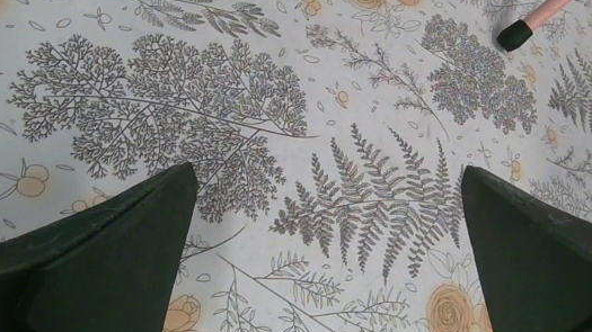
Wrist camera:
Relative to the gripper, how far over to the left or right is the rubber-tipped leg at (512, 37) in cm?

15.1 right

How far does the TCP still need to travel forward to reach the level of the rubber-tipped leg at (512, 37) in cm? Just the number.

23.0

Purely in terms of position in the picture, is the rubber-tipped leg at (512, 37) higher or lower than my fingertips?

higher

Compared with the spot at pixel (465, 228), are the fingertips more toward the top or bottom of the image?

top

